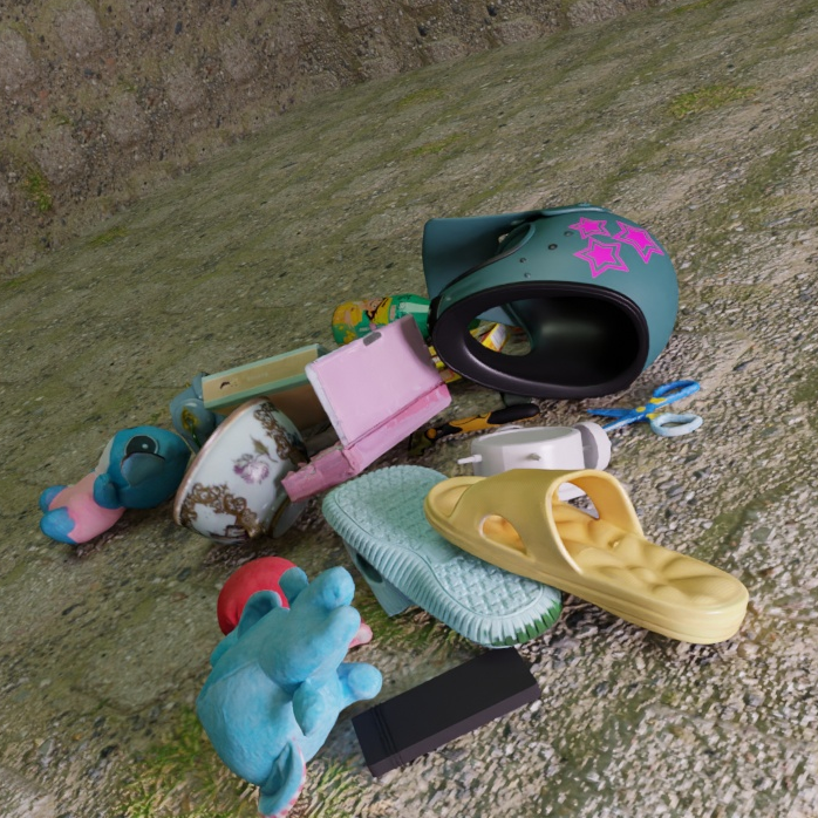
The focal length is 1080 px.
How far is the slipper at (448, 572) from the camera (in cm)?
89.6
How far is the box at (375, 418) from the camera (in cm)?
109.4
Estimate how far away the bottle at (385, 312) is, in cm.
140.3
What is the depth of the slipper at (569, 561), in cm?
80.2
